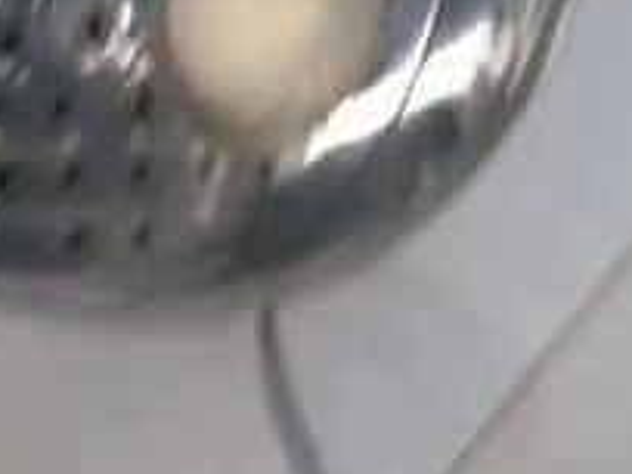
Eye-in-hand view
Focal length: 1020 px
Tell me the depth offset from the surface at [302, 274] to the surface at [611, 134].
Answer: 32 cm.
From this vantage point, how far off is the surface at [391, 125]?
Answer: 35 cm.
Give me the depth of the surface at [100, 252].
Answer: 34 cm.
What's the camera's distance to the surface at [534, 13]?
Answer: 34 cm.
Tell me by how much the surface at [494, 450] is farther from the camera than the surface at [376, 224].
Answer: 28 cm.
Estimate, in the real 3D scene, the distance from the surface at [611, 134] to the surface at [534, 13].
Answer: 31 cm.
how far is the surface at [391, 125] from the surface at [376, 224] in real life
Answer: 4 cm.
